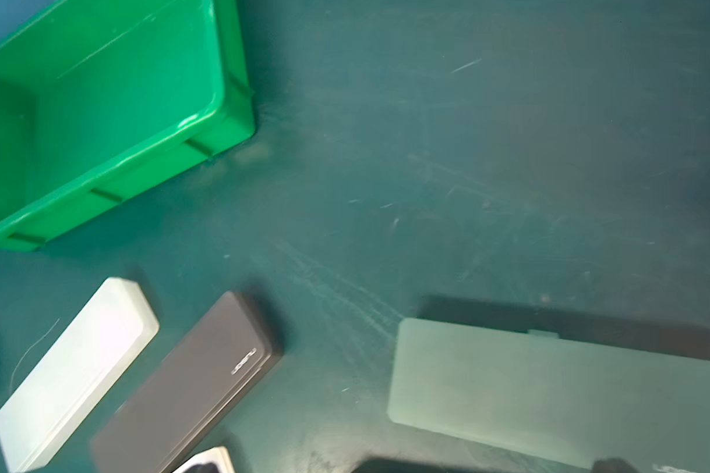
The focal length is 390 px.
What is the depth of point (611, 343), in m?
0.260
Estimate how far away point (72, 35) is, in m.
0.475
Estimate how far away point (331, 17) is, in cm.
39.3
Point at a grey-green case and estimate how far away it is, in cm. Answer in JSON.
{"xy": [571, 402], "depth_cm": 24.1}
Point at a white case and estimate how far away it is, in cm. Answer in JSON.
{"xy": [113, 327], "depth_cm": 38.2}
